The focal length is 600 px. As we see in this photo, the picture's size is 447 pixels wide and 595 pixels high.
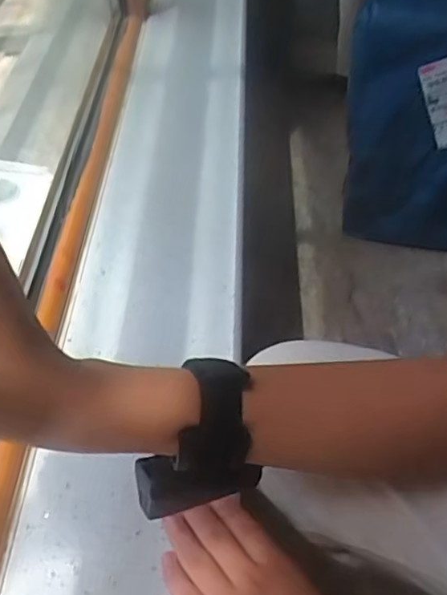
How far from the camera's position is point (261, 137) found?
4.948ft

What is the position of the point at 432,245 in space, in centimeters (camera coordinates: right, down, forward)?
(37.5, -8.9, 108.7)

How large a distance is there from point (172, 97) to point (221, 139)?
9.3 centimetres

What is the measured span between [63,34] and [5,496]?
31.83 inches

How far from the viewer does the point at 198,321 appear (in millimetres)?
559

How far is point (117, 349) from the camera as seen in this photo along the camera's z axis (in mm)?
516

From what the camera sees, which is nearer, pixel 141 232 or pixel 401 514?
pixel 401 514

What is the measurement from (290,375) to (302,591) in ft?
0.416

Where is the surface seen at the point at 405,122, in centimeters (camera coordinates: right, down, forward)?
(28.6, -26.8, 98.4)

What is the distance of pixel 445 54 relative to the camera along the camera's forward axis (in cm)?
89.1

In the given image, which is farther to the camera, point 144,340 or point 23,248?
point 23,248

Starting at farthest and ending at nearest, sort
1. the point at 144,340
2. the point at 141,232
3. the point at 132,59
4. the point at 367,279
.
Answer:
1. the point at 367,279
2. the point at 132,59
3. the point at 141,232
4. the point at 144,340

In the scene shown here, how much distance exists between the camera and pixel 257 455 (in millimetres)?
307

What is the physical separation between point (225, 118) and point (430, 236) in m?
0.431

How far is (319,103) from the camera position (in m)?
1.508

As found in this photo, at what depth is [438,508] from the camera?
1.189 ft

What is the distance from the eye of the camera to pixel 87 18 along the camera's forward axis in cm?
106.2

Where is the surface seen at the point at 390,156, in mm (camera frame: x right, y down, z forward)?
(274, -225, 1021)

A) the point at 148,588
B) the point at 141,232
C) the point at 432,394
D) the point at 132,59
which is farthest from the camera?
the point at 132,59

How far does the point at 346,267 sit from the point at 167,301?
0.631m

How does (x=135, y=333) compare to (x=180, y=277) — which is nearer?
(x=135, y=333)

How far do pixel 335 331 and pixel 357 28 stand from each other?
453 mm

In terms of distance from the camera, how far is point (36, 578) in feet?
1.228
